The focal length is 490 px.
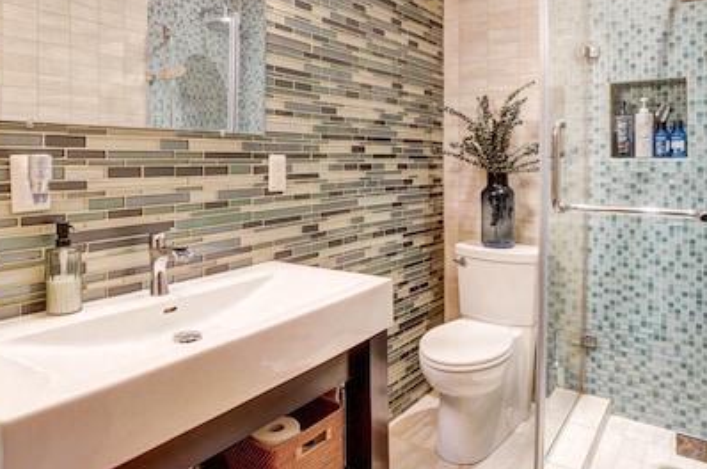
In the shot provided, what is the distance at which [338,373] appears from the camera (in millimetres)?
1376

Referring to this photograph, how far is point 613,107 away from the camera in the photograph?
2.24 metres

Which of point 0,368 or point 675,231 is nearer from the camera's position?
point 0,368

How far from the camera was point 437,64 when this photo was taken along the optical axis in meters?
2.67

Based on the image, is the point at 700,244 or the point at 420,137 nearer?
the point at 700,244

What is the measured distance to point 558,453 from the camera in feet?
6.80

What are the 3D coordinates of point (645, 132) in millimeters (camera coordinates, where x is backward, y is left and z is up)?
(-2166, -1286, 459)

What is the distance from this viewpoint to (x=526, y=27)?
2.45 meters

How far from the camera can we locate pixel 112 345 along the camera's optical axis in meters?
1.18

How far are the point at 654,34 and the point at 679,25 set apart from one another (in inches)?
4.3

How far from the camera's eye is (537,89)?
2.46 meters

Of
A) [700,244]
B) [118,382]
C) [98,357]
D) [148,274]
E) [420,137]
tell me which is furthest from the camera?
[420,137]

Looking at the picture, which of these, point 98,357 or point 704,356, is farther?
point 704,356

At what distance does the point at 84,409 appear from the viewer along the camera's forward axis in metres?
0.77

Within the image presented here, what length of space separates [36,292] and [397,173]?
162cm

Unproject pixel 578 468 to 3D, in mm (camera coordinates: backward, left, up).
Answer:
(-1985, -840, -860)

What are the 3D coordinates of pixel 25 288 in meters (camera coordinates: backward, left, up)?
(-1.15, 0.76, -0.12)

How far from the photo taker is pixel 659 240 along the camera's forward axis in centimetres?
220

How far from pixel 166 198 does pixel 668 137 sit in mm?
2037

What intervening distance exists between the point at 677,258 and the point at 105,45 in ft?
7.56

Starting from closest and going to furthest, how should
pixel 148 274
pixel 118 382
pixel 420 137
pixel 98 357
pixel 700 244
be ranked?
pixel 118 382
pixel 98 357
pixel 148 274
pixel 700 244
pixel 420 137

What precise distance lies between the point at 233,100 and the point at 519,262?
149 cm

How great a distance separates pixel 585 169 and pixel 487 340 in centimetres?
90
